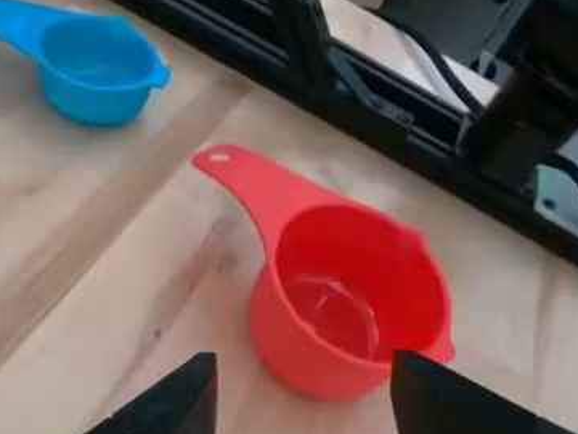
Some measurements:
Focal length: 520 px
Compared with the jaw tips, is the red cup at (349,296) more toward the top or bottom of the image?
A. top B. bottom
A. top
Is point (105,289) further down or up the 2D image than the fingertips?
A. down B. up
B. up
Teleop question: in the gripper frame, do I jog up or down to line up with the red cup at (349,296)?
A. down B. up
A. down
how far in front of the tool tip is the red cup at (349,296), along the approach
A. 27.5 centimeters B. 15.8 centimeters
B. 15.8 centimeters
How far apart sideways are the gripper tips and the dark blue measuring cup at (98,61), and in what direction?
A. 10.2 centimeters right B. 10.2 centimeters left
B. 10.2 centimeters left
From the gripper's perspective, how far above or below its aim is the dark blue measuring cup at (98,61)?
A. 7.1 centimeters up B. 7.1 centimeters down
A. 7.1 centimeters up
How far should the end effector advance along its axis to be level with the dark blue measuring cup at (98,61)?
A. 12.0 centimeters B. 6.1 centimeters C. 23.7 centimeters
C. 23.7 centimeters
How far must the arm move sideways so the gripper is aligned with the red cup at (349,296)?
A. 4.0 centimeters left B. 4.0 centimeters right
B. 4.0 centimeters right
